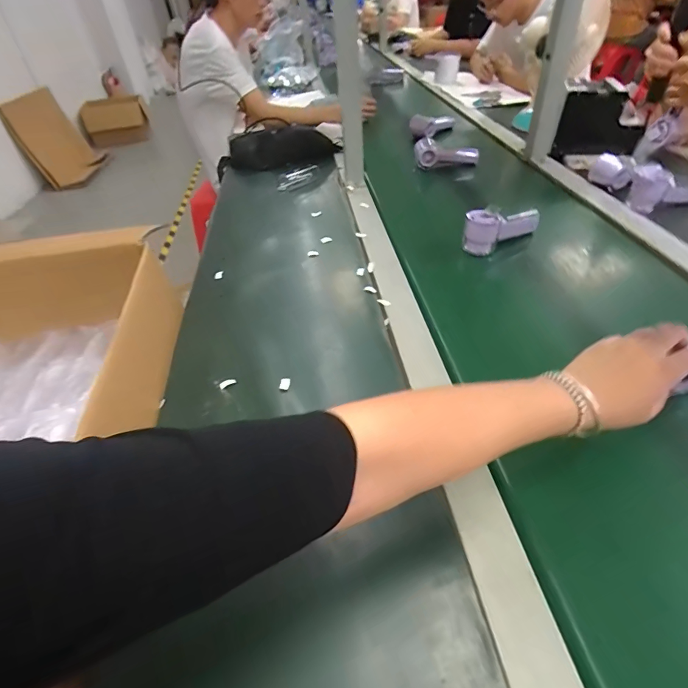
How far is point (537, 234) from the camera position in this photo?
1.186 metres

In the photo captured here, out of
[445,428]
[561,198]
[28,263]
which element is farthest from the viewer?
[561,198]

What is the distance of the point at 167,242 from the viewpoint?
2.425 metres

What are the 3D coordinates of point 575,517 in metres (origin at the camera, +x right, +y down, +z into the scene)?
(0.293, 0.220, 0.524)

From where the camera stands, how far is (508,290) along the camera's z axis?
28.86 inches

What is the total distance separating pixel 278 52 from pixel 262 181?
56.03 inches

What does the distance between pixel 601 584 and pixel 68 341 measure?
2.831ft

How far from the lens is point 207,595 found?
0.239 metres

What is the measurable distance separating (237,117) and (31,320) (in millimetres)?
1207

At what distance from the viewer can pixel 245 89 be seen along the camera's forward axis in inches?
56.57

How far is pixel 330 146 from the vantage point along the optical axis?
1.181 m

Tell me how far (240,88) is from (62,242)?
3.101 feet

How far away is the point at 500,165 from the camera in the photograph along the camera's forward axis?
1264mm

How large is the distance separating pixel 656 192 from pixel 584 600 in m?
0.704

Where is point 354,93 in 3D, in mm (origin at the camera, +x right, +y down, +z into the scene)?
(23, -573, 946)

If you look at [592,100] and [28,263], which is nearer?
[28,263]

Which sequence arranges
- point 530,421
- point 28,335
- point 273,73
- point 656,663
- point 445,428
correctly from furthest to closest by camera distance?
point 273,73 > point 28,335 > point 656,663 > point 530,421 > point 445,428

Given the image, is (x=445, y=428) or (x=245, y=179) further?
(x=245, y=179)

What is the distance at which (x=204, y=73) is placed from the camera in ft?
4.245

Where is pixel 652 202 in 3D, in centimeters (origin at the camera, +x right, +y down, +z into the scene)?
(57.3, -26.3, 76.9)

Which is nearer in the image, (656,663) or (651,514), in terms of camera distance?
(656,663)

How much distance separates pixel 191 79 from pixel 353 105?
0.661m

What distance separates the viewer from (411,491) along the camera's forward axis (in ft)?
0.931
